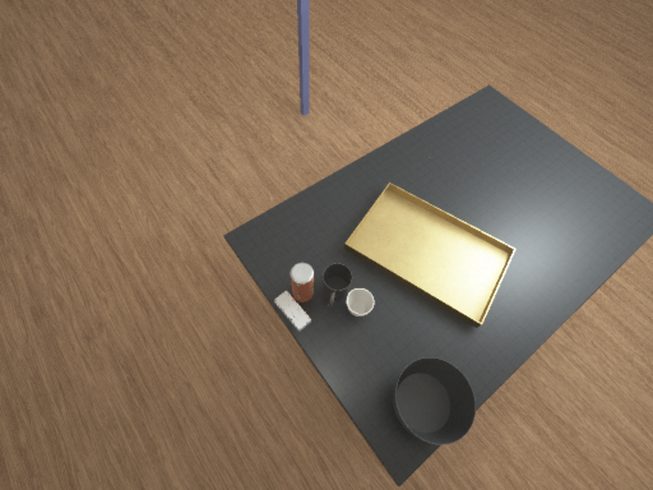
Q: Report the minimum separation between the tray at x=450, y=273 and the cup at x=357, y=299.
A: Approx. 94 millimetres
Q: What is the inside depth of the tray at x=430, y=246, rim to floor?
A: Approx. 29 millimetres
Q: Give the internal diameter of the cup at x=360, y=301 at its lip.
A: Approx. 63 millimetres
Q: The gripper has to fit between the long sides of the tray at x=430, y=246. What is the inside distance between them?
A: Approx. 250 millimetres
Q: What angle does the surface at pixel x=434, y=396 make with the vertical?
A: Approx. 90°
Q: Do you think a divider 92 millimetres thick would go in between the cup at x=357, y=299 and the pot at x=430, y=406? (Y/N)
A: Y
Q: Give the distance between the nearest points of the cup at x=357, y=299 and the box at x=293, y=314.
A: Approx. 93 millimetres
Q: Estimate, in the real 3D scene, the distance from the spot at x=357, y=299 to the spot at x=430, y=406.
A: Approx. 294 millimetres
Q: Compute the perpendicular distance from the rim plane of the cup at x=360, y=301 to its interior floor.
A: Approx. 52 millimetres
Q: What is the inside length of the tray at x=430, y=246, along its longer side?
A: Approx. 392 millimetres
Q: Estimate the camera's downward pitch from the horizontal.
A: Approx. 62°
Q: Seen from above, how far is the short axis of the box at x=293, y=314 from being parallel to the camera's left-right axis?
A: Approx. 45°
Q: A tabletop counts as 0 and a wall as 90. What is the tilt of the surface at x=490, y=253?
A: Approx. 1°
